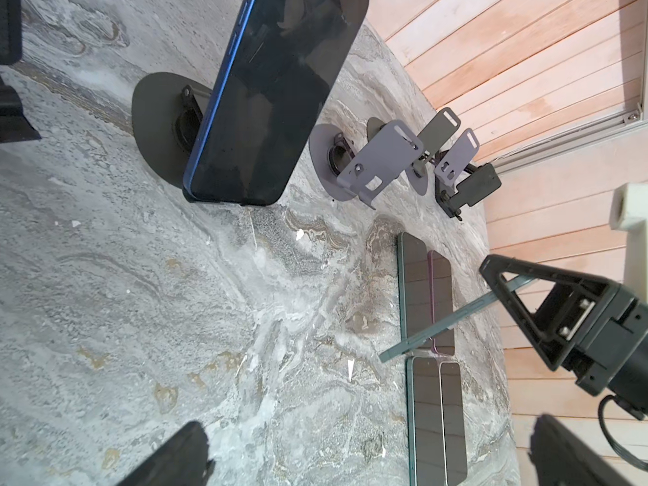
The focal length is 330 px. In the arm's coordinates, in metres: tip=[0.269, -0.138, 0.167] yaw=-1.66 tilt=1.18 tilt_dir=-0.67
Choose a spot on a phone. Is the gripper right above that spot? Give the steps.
Phone: pixel (301, 16)
Spot straight below the gripper: (146, 419)
Error right in the picture ≈ -0.018 m (measured in the arm's xy plane; from this camera angle, the point appears right of the landing spot)
Error up in the picture ≈ 0.179 m
Picture right, in the arm's axes = (cos(yaw), sin(yaw)) = (cos(-1.66), sin(-1.66)) = (-0.089, -0.996)
Picture up, in the arm's axes = (-sin(yaw), cos(yaw)) = (0.996, -0.089)
Move = error right · picture right + error up · picture up = -0.018 · (-0.089, -0.996) + 0.179 · (0.996, -0.089) = (0.180, 0.002) m
Target = tip + move = (0.269, -0.138) + (0.180, 0.002) = (0.449, -0.136) m
Distance to move = √(0.180² + 0.002²) = 0.180 m
Lined up (within 0.02 m)? 0.180 ≥ 0.02, so no
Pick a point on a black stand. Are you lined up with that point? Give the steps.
Black stand: pixel (170, 98)
Spot straight below the gripper: (146, 419)
Error right in the picture ≈ -0.035 m (measured in the arm's xy plane; from this camera angle, the point appears right of the landing spot)
Error up in the picture ≈ 0.185 m
Picture right, in the arm's axes = (cos(yaw), sin(yaw)) = (cos(-1.66), sin(-1.66)) = (-0.089, -0.996)
Picture up, in the arm's axes = (-sin(yaw), cos(yaw)) = (0.996, -0.089)
Move = error right · picture right + error up · picture up = -0.035 · (-0.089, -0.996) + 0.185 · (0.996, -0.089) = (0.187, 0.018) m
Target = tip + move = (0.269, -0.138) + (0.187, 0.018) = (0.456, -0.120) m
Distance to move = √(0.187² + 0.018²) = 0.188 m
Lined up (within 0.02 m)? 0.188 ≥ 0.02, so no
